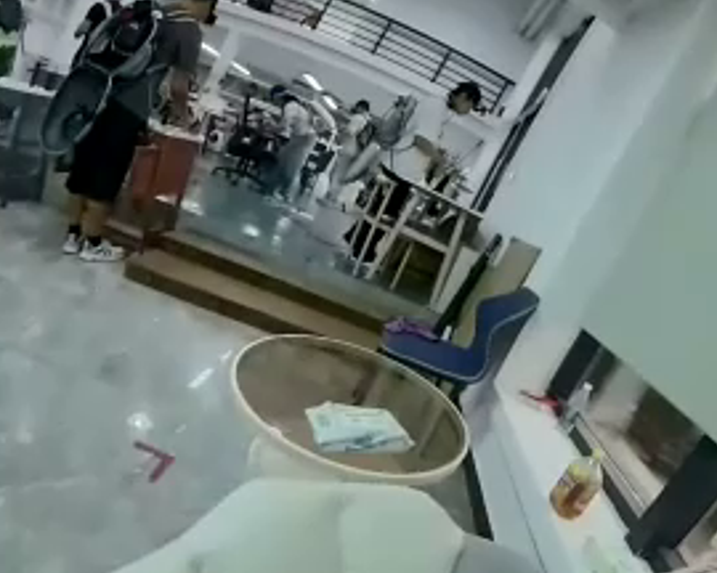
**Give the depth of the spot at pixel (476,338) relative to the camera. (in feet) A rough figure will do. Answer in JSON.**
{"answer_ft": 5}

**Give the depth of the spot at pixel (139,309) relative to the camera. (in feet) A rough figure will do. Answer in JSON.**
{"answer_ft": 6}

**Give the depth of the spot at pixel (253,152) relative to the camera. (in feet) A rough figure will do. Answer in JSON.**
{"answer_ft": 15}

